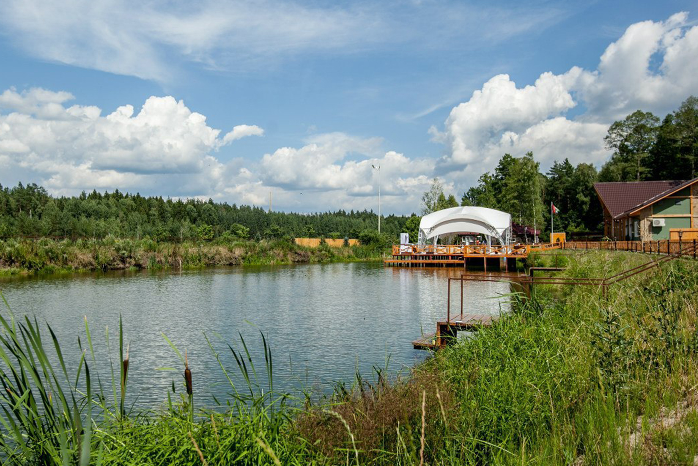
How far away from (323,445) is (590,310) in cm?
600

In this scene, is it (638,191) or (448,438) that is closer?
(448,438)

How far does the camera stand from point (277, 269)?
4056 cm

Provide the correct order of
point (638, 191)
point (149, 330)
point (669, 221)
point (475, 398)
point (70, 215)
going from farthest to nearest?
point (70, 215) → point (638, 191) → point (669, 221) → point (149, 330) → point (475, 398)

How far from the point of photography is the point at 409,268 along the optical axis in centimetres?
4214

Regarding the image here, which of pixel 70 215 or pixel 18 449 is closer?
pixel 18 449

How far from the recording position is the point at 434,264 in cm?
4407

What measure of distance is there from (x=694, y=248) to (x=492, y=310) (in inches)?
284

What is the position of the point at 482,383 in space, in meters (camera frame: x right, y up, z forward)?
(1.51, -1.71, 6.10)

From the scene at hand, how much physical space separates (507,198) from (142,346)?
47761mm

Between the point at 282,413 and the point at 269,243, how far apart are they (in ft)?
149

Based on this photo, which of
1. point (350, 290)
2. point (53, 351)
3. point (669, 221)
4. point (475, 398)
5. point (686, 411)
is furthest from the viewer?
point (669, 221)

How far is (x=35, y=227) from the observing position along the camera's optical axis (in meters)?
57.8

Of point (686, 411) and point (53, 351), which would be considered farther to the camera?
point (53, 351)

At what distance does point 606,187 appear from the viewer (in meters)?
40.3

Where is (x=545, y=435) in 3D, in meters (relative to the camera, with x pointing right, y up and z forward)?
(1.84, -1.89, 5.04)

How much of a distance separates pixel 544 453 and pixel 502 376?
84.3 inches

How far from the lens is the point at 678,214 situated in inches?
1224

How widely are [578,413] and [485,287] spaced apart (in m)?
22.0

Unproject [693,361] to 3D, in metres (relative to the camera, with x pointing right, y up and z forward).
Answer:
(3.50, -1.30, 5.47)

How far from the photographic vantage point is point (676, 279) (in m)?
8.59

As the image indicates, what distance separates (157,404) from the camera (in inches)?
314

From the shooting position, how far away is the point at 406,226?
62.7 metres
